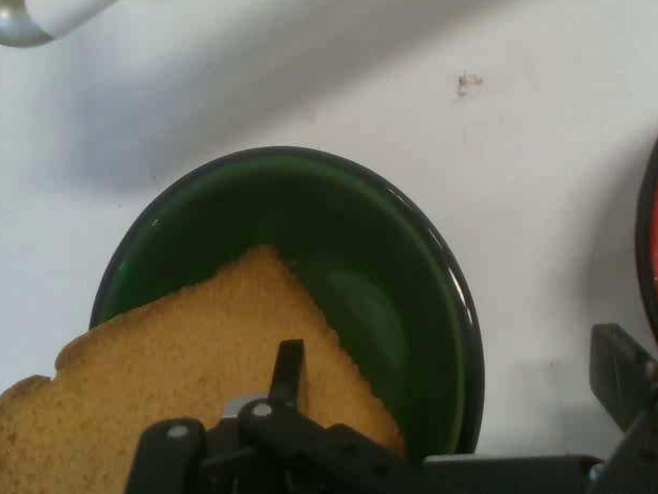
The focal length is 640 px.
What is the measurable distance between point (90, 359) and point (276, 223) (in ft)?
0.281

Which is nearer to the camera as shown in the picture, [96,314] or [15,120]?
[96,314]

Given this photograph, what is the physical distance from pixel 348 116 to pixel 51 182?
0.173 m

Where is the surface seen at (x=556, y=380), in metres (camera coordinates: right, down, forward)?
(0.086, 0.051, 0.247)

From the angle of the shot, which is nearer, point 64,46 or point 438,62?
point 438,62

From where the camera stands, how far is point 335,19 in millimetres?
292

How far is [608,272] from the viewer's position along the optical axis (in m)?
0.242

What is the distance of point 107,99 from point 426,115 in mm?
173

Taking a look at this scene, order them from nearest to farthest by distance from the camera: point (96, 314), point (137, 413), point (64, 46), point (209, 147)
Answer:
1. point (137, 413)
2. point (96, 314)
3. point (209, 147)
4. point (64, 46)

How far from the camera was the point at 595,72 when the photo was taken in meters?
0.249

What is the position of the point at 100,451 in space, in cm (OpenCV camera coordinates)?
(-7.9, 7.1, 22.5)

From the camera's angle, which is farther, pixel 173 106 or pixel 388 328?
pixel 173 106

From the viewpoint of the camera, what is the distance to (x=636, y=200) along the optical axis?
24.0 centimetres

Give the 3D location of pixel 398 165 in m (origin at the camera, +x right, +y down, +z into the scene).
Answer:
(0.030, -0.035, 0.277)

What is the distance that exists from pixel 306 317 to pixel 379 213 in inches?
2.47

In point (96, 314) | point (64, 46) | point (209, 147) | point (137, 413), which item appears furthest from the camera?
point (64, 46)

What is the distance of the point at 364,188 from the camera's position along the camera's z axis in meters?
0.213

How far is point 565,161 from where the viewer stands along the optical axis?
25.1 centimetres

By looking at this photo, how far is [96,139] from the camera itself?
13.45 inches

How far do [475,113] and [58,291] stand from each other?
23.2 centimetres

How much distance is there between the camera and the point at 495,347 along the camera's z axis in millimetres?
257

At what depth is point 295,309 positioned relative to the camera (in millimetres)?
259

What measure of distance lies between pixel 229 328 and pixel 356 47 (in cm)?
13.6
